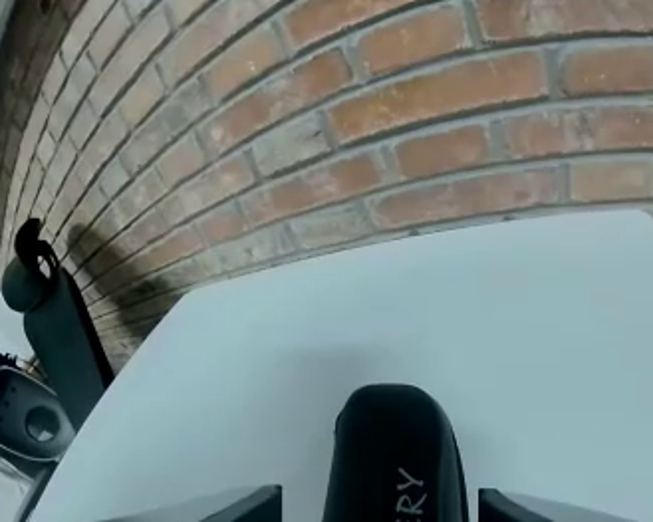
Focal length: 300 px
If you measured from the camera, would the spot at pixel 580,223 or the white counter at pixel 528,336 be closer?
The white counter at pixel 528,336.
